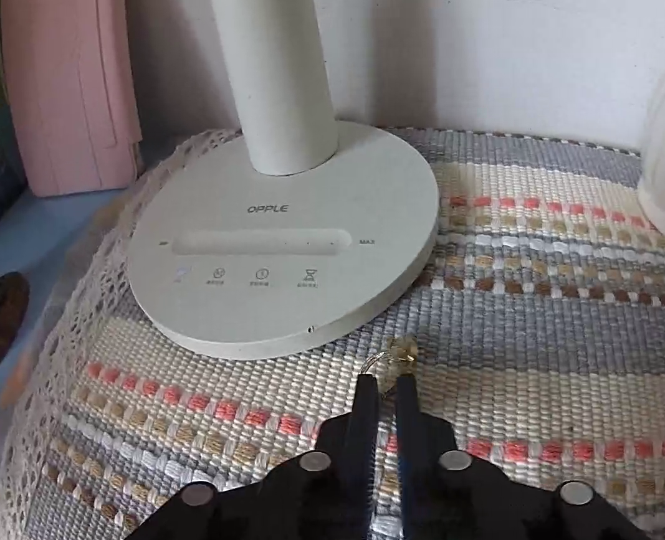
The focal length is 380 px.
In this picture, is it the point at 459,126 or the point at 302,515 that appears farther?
the point at 459,126

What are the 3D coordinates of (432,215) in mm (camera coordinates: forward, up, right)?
(159, 23, 42)

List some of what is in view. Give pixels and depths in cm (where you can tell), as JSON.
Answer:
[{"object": "small gold ring", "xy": [397, 354]}, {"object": "mat", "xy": [584, 345], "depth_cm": 12.3}]

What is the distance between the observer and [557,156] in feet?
0.653

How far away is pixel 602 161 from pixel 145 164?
324 millimetres

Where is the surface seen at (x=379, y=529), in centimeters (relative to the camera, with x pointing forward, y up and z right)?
(9.7, -7.9, 1.1)

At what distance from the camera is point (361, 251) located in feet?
0.497

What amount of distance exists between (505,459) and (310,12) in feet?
0.638

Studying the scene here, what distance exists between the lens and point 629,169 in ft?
0.602

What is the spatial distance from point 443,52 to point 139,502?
10.98 inches

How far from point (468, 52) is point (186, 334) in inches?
8.64

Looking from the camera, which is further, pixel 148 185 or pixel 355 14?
pixel 148 185

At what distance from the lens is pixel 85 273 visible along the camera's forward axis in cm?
19.8

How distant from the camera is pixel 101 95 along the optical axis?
0.731 ft

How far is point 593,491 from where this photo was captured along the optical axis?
55 mm

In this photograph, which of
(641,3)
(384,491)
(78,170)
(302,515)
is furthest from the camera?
(78,170)

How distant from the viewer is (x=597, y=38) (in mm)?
160

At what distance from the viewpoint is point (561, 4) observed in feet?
0.506
